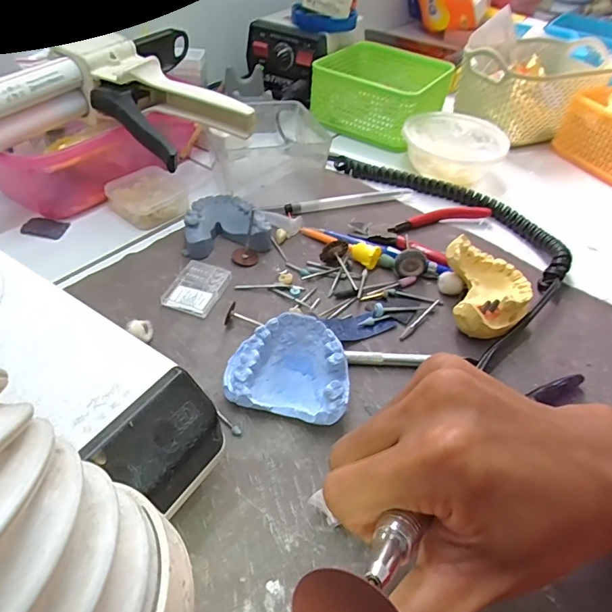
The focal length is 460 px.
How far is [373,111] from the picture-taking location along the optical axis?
495 millimetres

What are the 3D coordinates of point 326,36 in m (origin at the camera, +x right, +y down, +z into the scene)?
(0.024, -0.313, 0.533)

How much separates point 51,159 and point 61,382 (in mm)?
228

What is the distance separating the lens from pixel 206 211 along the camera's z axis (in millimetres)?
371

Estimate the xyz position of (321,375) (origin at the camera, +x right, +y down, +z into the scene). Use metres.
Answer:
(0.009, 0.040, 0.265)

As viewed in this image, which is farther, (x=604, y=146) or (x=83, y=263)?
(x=604, y=146)

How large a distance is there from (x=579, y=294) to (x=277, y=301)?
0.24 metres

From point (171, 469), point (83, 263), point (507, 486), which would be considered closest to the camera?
point (507, 486)

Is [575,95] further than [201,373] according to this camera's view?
Yes

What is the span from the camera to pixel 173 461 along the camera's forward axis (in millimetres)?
191

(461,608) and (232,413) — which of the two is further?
(232,413)

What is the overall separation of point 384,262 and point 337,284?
4.6 centimetres

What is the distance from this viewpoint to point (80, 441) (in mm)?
174

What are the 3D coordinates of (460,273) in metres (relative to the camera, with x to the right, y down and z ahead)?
(0.113, -0.024, 0.336)

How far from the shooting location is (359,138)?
52.2 centimetres

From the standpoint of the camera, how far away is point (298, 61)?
534 millimetres

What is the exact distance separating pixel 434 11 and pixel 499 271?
0.67 metres

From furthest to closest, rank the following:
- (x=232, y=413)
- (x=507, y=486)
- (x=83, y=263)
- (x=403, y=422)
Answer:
(x=83, y=263) → (x=232, y=413) → (x=403, y=422) → (x=507, y=486)

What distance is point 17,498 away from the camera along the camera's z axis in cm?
7.1

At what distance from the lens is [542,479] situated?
0.15m

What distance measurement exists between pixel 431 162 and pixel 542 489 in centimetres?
36.0

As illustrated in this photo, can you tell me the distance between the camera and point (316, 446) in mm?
253

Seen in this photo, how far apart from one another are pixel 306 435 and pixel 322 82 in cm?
41.0
